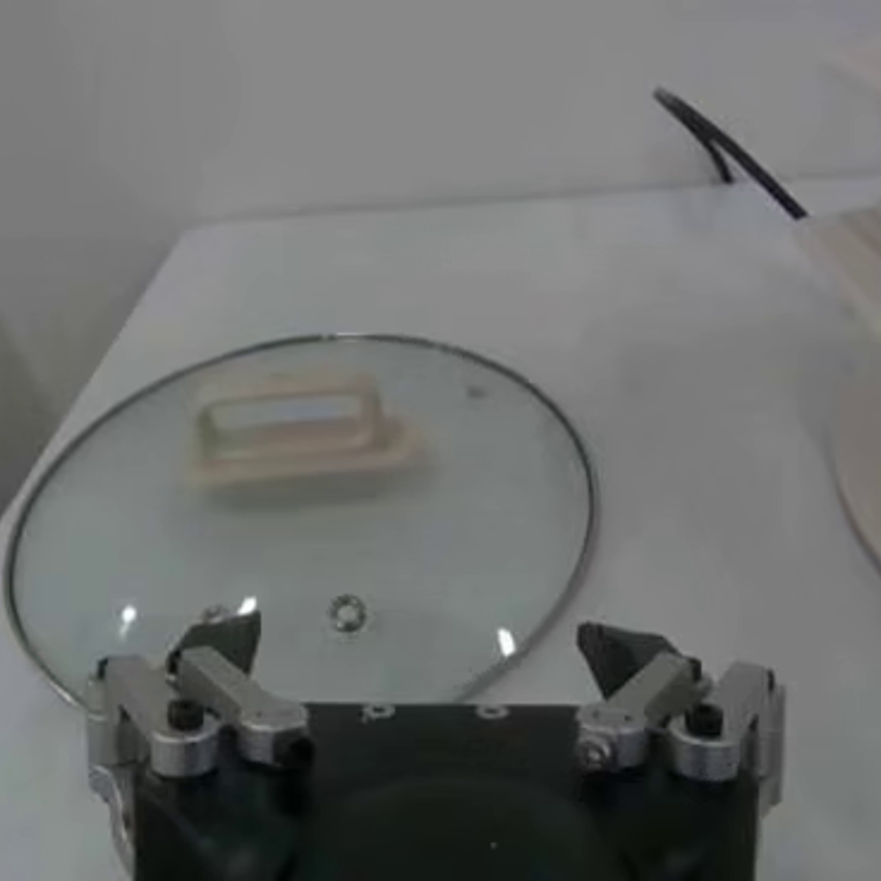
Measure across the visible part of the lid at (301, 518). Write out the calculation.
True size ≈ 27.6 cm
Opposite edges: (17, 520), (594, 516)
Apparent size = √((594 − 17)² + (520 − 516)²) = 577 px
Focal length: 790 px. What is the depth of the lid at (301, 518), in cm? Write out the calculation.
Depth = focal length × true size ÷ apparent size = 790 × 27.6 ÷ 577 = 37.8 cm
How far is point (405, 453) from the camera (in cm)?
35.6
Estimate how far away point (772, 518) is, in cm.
35.0
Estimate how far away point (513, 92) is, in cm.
59.6
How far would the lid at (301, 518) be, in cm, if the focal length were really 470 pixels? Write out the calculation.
Depth = focal length × true size ÷ apparent size = 470 × 27.6 ÷ 577 = 22.5 cm
